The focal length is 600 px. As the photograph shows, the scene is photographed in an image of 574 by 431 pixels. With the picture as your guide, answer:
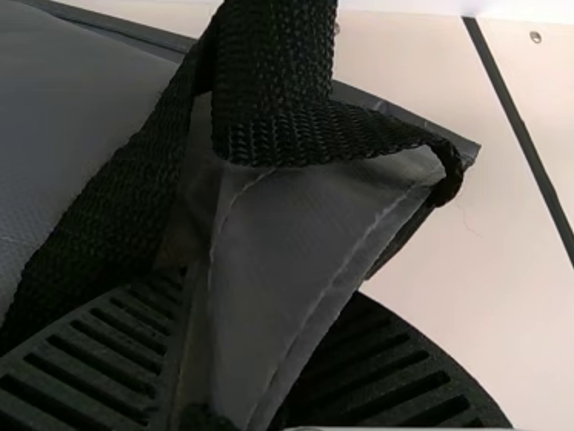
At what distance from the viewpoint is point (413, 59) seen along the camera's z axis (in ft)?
1.68

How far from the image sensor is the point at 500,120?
1.750 feet

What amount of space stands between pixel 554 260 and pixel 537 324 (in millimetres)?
65

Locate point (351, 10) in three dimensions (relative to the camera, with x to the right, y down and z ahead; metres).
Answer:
(0.054, -0.171, 0.501)

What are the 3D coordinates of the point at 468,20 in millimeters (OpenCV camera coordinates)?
(171, -184, 570)

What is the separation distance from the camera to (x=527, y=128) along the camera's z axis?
547 mm

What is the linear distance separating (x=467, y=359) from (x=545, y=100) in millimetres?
291

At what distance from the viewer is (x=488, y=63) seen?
0.56m

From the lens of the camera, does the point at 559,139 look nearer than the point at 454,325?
No

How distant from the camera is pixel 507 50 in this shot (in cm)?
57.9

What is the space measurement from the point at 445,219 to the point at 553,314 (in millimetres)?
117

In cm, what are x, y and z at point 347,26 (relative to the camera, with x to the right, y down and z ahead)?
(4.9, -15.3, 49.2)

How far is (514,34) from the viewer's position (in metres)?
0.59

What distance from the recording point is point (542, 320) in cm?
46.3

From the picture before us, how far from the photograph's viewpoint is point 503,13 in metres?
0.58

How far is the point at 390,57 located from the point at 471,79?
0.291 ft

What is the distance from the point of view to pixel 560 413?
1.430 feet

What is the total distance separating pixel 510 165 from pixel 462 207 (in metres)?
0.08

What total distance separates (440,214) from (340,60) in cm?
14.3
